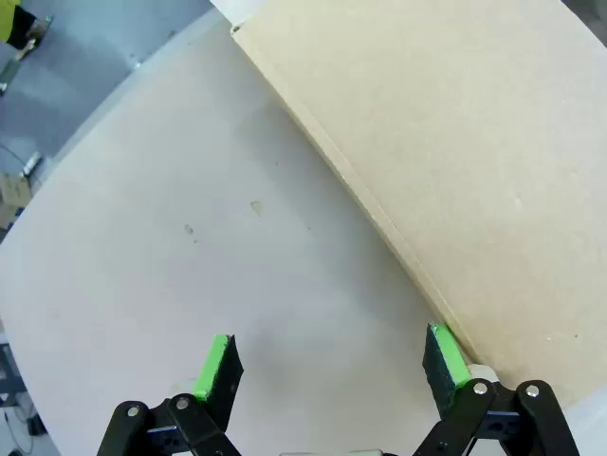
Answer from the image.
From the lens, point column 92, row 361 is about 10.6 in away.
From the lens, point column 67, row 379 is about 10.8 in away.
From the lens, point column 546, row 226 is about 4.2 in away.
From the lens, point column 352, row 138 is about 5.4 in away.
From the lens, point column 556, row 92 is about 3.9 in away.
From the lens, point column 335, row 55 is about 5.4 in away.
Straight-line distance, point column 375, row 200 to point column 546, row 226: 2.7 in.
